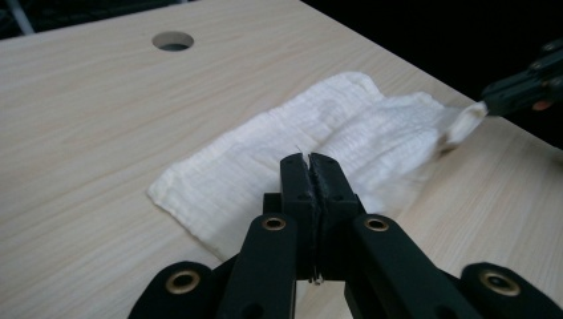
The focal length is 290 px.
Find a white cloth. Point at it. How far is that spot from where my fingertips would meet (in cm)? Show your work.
Where the fingertips would meet: at (306, 178), depth ≈ 11.4 cm
White cloth: at (384, 134), depth ≈ 27.3 cm
Forward = object depth − fingertip depth = 27.3 − 11.4 = 15.9 cm
Right of the fingertips ≈ 8.8 cm
Down from the fingertips ≈ -3.1 cm
Straight-line distance = √(forward² + right² + down²) = √(15.9² + 8.8² + (-3.1)²) = 18.4 cm
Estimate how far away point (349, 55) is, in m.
0.403
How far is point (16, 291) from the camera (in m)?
0.170
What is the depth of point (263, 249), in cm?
6.4
